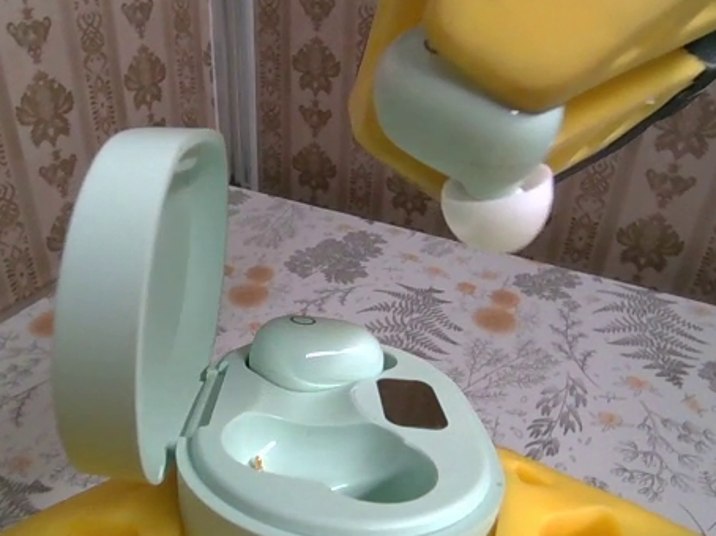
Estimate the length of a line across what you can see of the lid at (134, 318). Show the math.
True size: about 3.6 cm
Edge pixels: (115, 476), (159, 129)
Apparent size = sqrt((159 - 115)^2 + (476 - 129)^2) = 350 px
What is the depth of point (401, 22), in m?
0.086
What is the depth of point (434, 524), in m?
0.060
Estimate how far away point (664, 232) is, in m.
0.663
